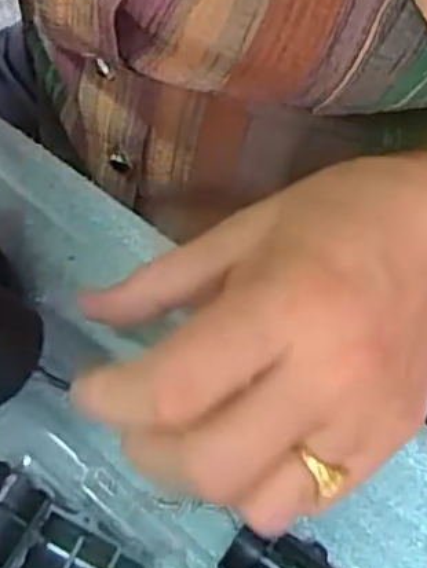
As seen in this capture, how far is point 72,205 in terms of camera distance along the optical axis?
30.5cm

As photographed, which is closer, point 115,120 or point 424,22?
point 424,22

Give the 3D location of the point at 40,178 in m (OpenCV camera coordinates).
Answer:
(-0.069, -0.043, 0.308)

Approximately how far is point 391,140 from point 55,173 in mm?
133

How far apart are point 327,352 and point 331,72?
0.079m

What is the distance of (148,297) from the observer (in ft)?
0.830

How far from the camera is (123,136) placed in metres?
0.329

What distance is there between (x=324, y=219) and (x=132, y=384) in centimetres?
7.1

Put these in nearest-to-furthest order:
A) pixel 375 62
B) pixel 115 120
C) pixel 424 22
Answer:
pixel 424 22, pixel 375 62, pixel 115 120

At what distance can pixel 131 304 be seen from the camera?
25.5 centimetres

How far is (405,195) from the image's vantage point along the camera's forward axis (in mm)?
227

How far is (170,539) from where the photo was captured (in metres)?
0.273

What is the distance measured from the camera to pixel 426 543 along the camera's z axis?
264mm

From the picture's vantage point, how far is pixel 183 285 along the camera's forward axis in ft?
0.814

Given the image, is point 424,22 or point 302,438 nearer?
point 424,22

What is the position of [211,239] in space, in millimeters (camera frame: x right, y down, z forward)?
(-1, -14, 248)

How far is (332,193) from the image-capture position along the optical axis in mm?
232

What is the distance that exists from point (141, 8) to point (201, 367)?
10.7 centimetres

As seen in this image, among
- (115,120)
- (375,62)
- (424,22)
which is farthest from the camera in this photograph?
(115,120)

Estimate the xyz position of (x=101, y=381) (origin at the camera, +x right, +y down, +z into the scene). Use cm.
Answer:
(-3.0, 2.6, 21.5)

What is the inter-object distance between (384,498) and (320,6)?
16.7cm
